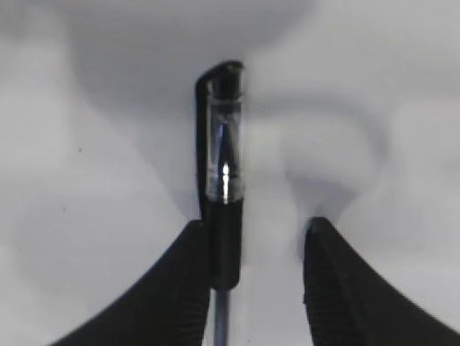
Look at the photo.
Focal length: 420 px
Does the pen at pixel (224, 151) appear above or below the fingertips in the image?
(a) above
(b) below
a
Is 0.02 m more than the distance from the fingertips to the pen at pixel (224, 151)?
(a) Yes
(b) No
b
